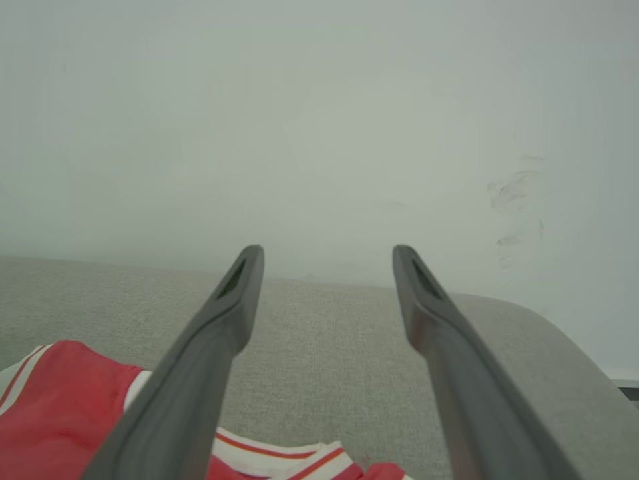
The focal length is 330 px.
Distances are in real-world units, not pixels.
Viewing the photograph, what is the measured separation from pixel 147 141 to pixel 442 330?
1.936 ft

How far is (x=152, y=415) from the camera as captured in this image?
0.06 meters

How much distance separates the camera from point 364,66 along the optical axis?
1.562ft

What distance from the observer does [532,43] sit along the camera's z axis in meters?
0.45

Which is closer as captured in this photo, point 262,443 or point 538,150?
point 262,443

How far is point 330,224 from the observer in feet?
1.89

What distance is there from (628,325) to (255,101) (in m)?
0.83

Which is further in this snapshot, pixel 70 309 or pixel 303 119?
pixel 303 119

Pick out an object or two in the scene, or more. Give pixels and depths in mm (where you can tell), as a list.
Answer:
- garment (53, 413)
- white wall (325, 133): 516 mm

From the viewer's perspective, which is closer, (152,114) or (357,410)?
(357,410)

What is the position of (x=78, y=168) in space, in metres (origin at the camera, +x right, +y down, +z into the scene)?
(-0.423, -0.126, 0.567)

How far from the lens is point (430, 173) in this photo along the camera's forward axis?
530 mm

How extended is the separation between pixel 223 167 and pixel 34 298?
311mm

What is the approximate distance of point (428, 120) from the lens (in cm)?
49.9

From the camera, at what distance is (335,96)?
0.49m

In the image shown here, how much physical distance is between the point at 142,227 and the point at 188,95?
0.832 feet

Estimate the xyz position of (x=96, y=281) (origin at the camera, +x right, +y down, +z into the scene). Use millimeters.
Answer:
(-271, 51, 395)

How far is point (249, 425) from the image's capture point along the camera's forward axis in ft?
0.76
